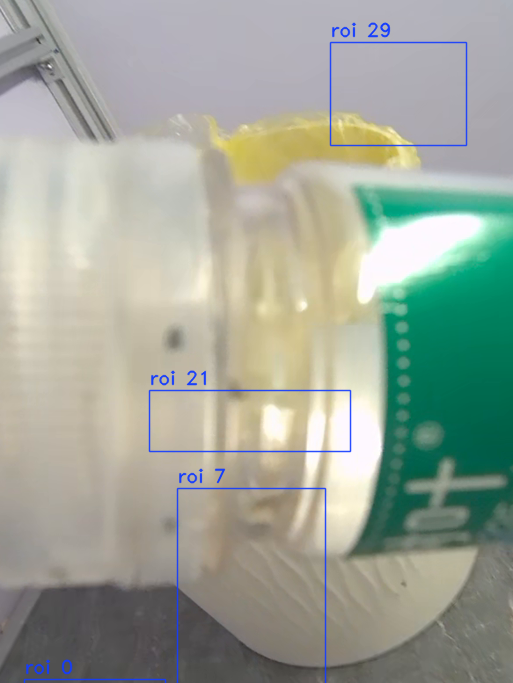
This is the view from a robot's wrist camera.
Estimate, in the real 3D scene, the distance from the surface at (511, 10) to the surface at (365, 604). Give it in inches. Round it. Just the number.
25
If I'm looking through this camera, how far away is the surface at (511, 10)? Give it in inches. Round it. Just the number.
26
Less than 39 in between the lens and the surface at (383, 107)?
yes
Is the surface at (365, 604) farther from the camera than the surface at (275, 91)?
no
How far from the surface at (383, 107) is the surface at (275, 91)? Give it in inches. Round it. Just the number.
5
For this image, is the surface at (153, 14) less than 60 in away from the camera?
yes
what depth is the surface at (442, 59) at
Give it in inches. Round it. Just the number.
28
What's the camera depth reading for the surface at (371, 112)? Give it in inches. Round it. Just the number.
30
